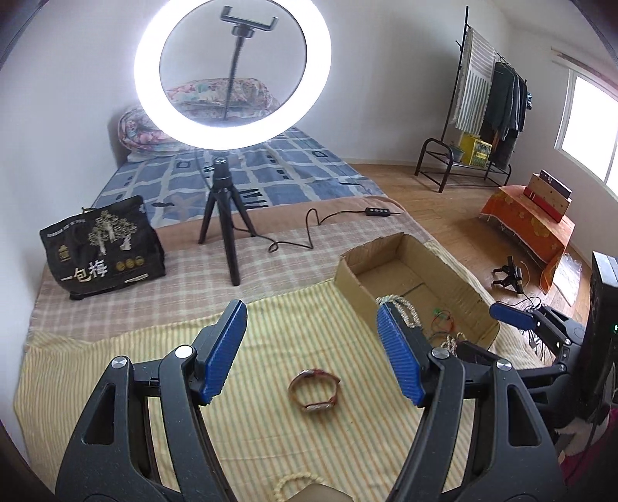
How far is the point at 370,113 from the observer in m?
1.611

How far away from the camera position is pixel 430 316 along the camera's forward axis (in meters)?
0.354

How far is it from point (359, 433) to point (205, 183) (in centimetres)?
72.6

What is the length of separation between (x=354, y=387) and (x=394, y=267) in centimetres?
24.7

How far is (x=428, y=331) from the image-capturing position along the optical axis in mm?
329

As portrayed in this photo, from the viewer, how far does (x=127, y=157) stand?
2.705ft

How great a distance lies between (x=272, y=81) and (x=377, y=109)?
0.847 metres

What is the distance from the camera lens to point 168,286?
1.149 ft

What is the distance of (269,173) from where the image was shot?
0.780m

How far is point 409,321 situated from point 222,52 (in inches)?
60.74

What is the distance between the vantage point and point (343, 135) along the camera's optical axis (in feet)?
5.483

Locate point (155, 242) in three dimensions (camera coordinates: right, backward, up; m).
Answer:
(-0.262, -0.344, 0.003)

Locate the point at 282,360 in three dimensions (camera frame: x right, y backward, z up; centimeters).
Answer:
(-3.6, -28.5, -15.2)

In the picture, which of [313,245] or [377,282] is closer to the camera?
[377,282]

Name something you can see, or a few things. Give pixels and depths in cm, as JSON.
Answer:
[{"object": "watch", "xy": [315, 392], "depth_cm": 25.4}]

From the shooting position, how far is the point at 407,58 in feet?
4.408

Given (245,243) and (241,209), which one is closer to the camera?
(241,209)

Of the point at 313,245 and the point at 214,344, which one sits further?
the point at 313,245
